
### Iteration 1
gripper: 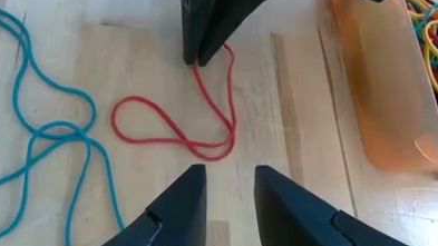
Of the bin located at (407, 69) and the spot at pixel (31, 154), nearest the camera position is the spot at pixel (31, 154).
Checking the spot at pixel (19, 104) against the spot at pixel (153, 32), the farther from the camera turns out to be the spot at pixel (153, 32).
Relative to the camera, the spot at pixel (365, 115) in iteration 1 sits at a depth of 26.4 cm.
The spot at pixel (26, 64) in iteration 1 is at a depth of 20.1 cm.

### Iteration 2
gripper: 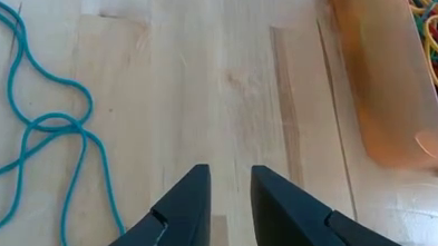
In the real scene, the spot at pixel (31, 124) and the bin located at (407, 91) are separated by 21.4 cm, point to point.
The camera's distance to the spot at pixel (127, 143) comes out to 20.1 cm.
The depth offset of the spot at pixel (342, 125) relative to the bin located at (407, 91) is 3.8 cm.
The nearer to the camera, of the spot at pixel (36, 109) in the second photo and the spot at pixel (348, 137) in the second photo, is the spot at pixel (36, 109) in the second photo.
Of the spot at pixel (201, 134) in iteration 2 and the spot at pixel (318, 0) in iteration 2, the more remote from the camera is the spot at pixel (318, 0) in iteration 2.

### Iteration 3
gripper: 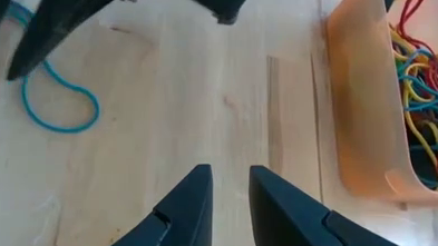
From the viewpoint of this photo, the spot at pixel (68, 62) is 22.1 cm away.
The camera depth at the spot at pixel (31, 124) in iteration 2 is 18.6 cm.
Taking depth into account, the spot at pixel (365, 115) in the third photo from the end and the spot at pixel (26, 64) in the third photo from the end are 22.5 cm apart.
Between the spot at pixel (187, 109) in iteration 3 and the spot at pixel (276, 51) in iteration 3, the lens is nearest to the spot at pixel (187, 109) in iteration 3.
